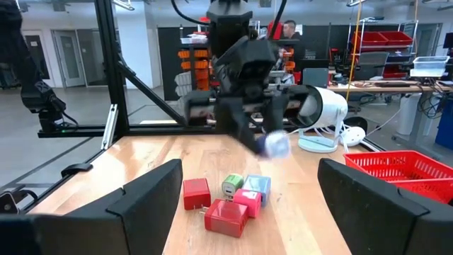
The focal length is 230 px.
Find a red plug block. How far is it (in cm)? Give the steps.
Position in the image: (195, 190)
Opposite edges: (195, 179), (198, 208)
Size in pixels = √((198 − 195)² + (208 − 179)²) = 29 px
Physical size ≈ 5.2 cm
Distance from the camera = focal length × physical size / size in pixels = 230 × 5.2 / 29 = 41.2 cm
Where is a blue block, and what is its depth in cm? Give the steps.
Position in the image: (257, 183)
Opposite edges: (243, 185), (269, 192)
Size in pixels = √((269 − 243)² + (192 − 185)²) = 27 px
Physical size ≈ 4.6 cm
Distance from the camera = focal length × physical size / size in pixels = 230 × 4.6 / 27 = 39.2 cm
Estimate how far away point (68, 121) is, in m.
0.79
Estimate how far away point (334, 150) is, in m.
0.59
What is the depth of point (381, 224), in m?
0.07
